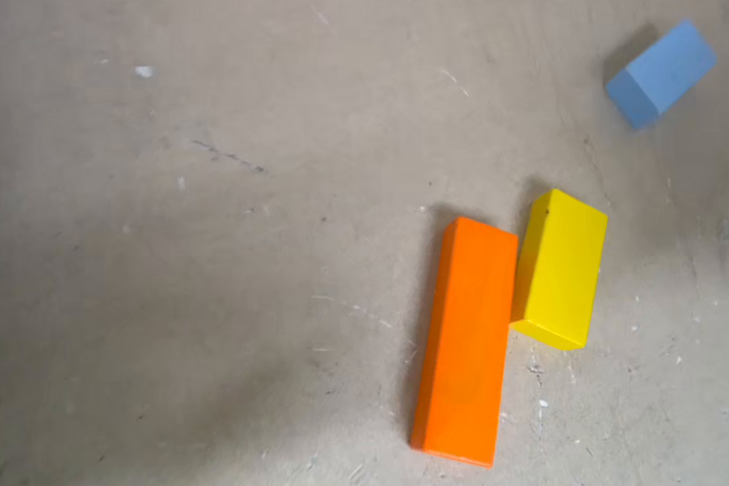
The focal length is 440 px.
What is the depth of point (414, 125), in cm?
20.4
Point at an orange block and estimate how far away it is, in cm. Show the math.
Location: (462, 374)
Edges: (450, 457), (487, 226)
Apparent span = sqrt((487 - 450)^2 + (457 - 226)^2) = 234 px
Real span: about 8.8 cm
Depth = focal length * real span / apparent span = 440 * 8.8 / 234 = 16.5 cm
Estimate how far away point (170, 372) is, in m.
0.158
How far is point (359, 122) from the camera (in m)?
0.197
